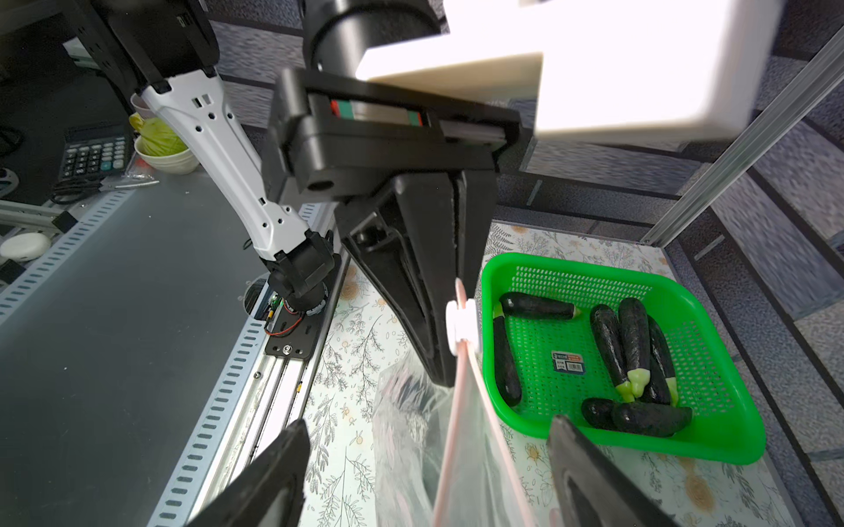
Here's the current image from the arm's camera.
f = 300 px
**Question:** Does the end effector need a leftward or rightward shift to align with the white slider at 460,325?
**Answer:** right

**Question:** How far sideways must you move the gripper to be aligned with the green basket at 503,268?
**Answer:** right 0.127 m

**Question:** From the fingertips, how far forward (along the gripper axis) is the green basket at 503,268?
**Answer:** 0.386 m

**Question:** vertical offset, wrist-cam image, gripper line to the white slider at 460,325
**Answer:** up 0.020 m

